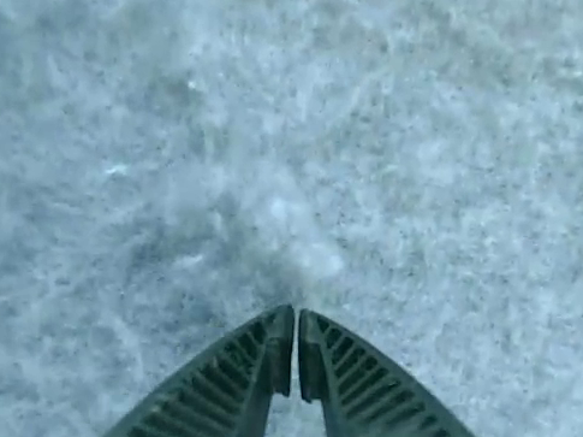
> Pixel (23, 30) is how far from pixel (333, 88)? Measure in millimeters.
82 millimetres.
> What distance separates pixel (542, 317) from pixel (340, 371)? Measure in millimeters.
59 millimetres.
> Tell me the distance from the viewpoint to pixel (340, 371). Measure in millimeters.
106 millimetres.
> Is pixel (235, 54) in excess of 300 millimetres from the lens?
Nope.
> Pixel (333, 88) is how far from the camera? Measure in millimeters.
142 millimetres.
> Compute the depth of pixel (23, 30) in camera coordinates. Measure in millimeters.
147 millimetres.
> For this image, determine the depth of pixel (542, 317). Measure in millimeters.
132 millimetres.
